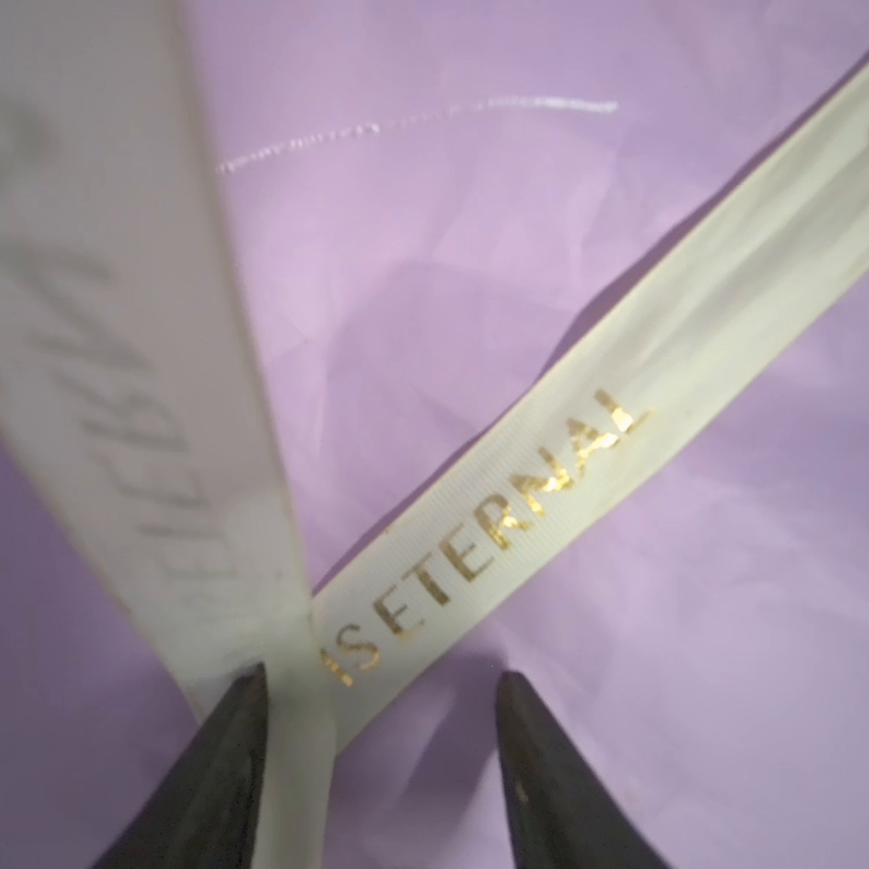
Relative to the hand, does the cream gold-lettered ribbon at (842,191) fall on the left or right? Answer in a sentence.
Relative to the gripper, the cream gold-lettered ribbon at (842,191) is on the right.
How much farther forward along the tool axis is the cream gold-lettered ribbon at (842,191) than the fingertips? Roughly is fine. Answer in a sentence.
The cream gold-lettered ribbon at (842,191) lies ahead of the gripper tips, along the gripper axis, by 1 inch.
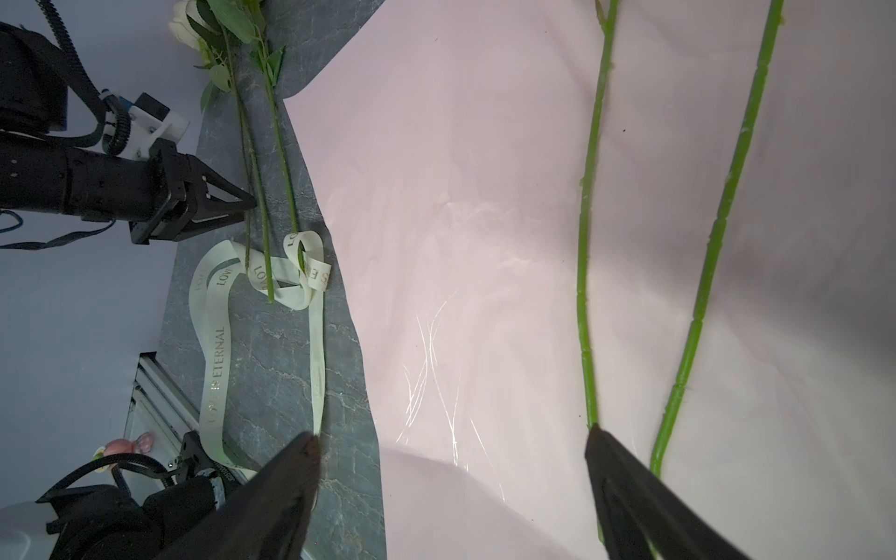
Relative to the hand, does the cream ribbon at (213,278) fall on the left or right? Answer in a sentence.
Relative to the gripper, the cream ribbon at (213,278) is on the left.
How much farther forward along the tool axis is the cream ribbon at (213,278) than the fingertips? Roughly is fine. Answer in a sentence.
The cream ribbon at (213,278) lies ahead of the gripper tips, along the gripper axis, by 12 inches.
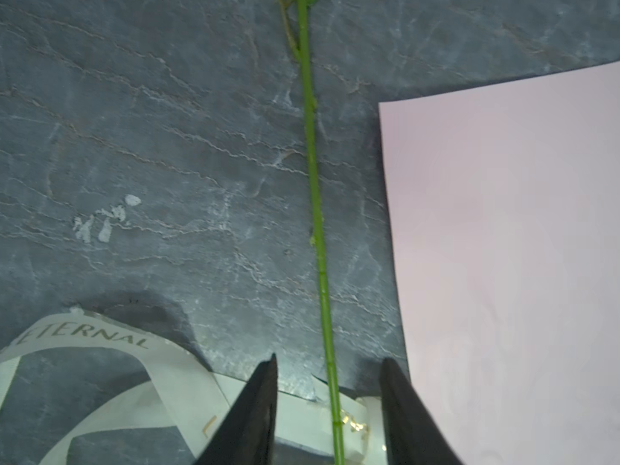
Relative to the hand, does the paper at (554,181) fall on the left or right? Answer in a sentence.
Relative to the gripper, the paper at (554,181) is on the right.
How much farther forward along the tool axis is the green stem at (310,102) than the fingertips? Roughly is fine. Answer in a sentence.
The green stem at (310,102) lies ahead of the gripper tips, along the gripper axis, by 4 inches.
